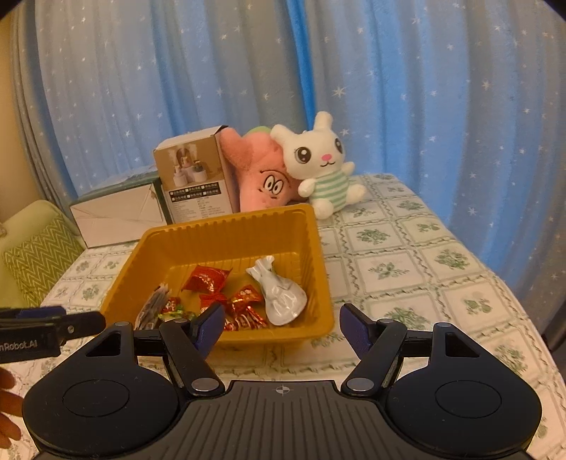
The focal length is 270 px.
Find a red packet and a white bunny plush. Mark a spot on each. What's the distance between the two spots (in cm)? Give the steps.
Red packet: at (207, 278), depth ≈ 33.6 cm
White bunny plush: at (318, 166), depth ≈ 43.8 cm
Difference in the image plane ≈ 24.0 cm
Depth difference = 43.8 - 33.6 = 10.2 cm
Straight-line distance = √(difference in the image plane² + depth difference²) = √(24.0² + 10.2²) = 26.1 cm
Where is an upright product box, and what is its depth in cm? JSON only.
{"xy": [192, 180], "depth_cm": 48.0}
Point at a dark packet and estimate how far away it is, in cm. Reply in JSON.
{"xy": [152, 308], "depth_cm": 29.3}
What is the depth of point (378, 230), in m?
0.422
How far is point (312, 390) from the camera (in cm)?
5.5
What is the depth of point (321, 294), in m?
0.243
